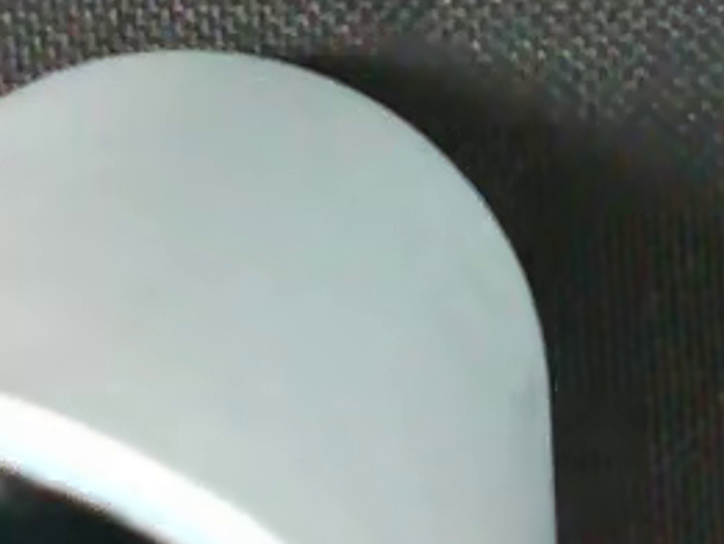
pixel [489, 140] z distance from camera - 185 millimetres
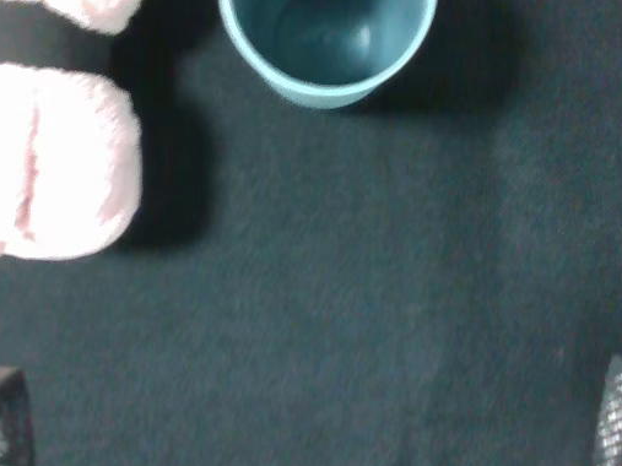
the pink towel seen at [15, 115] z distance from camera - 290 millimetres
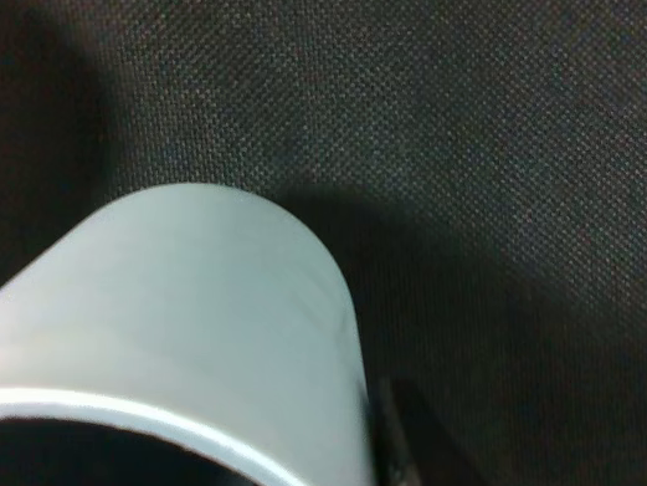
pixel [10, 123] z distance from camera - 201 millimetres
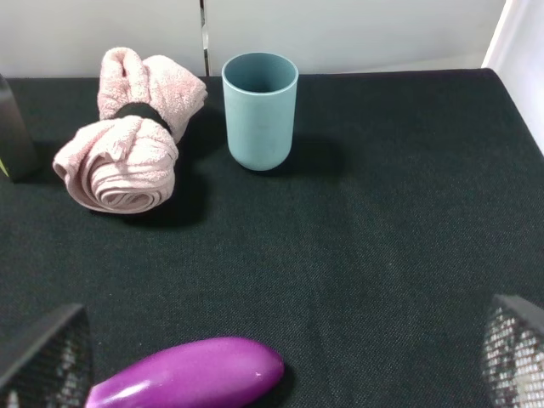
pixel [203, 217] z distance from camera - 493 millimetres
